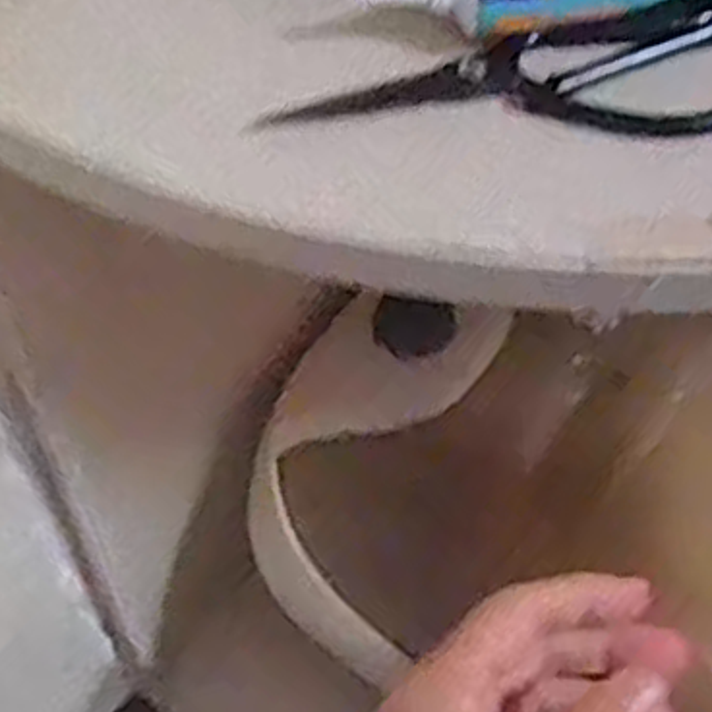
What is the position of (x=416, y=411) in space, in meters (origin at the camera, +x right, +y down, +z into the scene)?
(0.039, 0.034, 0.766)

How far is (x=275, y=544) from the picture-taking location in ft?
2.47

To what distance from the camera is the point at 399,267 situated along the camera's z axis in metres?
0.40

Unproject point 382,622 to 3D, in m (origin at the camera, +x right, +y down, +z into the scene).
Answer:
(0.017, 0.159, 0.737)

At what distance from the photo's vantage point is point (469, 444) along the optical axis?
2.534 feet

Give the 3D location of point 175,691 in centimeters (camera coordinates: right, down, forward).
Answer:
(-13.5, 25.4, 95.1)

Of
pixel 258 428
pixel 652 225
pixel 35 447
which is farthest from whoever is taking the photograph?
pixel 258 428

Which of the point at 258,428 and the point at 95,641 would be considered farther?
the point at 95,641

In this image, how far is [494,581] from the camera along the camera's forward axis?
0.78 meters

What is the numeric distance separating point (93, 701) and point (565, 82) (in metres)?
0.64

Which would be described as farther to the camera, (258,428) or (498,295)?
(258,428)

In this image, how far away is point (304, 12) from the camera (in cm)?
45.8

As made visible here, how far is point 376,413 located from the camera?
0.76m

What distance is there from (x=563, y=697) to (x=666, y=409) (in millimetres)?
455

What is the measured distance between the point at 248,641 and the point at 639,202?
61.8 cm

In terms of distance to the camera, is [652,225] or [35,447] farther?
[35,447]

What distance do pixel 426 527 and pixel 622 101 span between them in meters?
0.40

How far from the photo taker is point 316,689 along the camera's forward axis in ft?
3.10

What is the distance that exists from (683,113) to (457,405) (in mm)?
366

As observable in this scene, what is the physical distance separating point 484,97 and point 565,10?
4.3cm

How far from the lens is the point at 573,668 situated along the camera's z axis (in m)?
0.35

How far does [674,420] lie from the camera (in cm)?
78.9

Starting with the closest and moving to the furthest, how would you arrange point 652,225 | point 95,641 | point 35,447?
1. point 652,225
2. point 35,447
3. point 95,641
